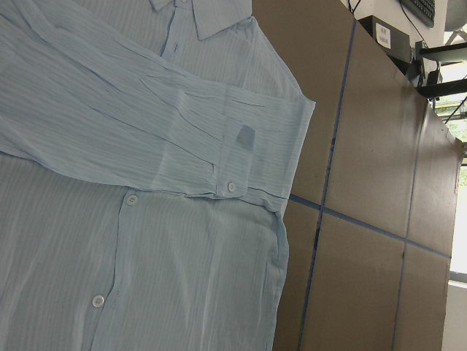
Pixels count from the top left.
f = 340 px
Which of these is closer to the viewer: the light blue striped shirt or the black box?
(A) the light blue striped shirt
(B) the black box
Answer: A
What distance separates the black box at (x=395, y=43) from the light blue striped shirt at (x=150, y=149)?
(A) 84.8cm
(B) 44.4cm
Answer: A
